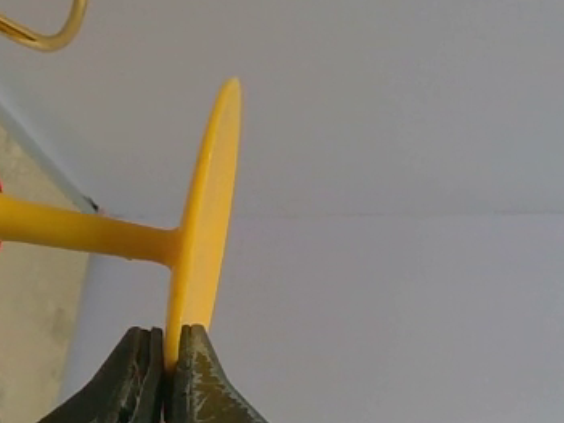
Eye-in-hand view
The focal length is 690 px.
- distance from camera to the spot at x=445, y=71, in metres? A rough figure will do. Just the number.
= 0.63
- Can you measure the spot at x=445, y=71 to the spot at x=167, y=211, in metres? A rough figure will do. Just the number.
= 0.44
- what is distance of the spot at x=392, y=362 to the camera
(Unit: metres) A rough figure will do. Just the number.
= 0.81
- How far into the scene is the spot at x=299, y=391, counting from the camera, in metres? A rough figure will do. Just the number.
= 0.81
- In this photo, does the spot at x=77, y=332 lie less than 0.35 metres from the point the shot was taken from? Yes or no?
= No
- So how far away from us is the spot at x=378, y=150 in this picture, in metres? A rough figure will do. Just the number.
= 0.75
